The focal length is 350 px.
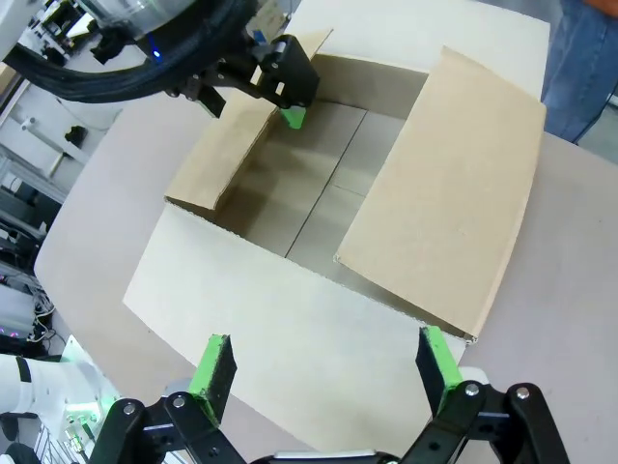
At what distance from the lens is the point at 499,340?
0.31 m

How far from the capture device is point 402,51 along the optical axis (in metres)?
0.35

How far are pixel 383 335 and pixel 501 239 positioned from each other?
0.12 meters

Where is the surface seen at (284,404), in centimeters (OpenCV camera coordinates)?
(-2.5, 13.7, 27.0)

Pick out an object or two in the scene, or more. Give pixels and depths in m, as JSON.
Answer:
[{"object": "bare box", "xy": [319, 214], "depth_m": 0.422}]

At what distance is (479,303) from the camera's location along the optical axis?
0.780 feet

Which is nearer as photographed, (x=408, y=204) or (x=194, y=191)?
(x=408, y=204)

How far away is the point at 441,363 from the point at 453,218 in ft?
0.56

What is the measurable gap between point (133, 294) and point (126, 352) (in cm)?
14.8

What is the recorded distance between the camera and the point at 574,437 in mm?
249

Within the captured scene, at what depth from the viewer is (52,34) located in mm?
2789

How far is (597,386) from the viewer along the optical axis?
0.849 feet

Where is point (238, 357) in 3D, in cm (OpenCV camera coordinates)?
(-6.7, 10.5, 29.6)

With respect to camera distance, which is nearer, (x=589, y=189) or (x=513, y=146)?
(x=513, y=146)

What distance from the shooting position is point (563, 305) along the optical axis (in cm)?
30.2

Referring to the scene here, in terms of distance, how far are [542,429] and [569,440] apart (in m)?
0.32

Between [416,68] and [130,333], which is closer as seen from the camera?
[416,68]

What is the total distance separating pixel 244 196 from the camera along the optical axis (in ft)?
1.53
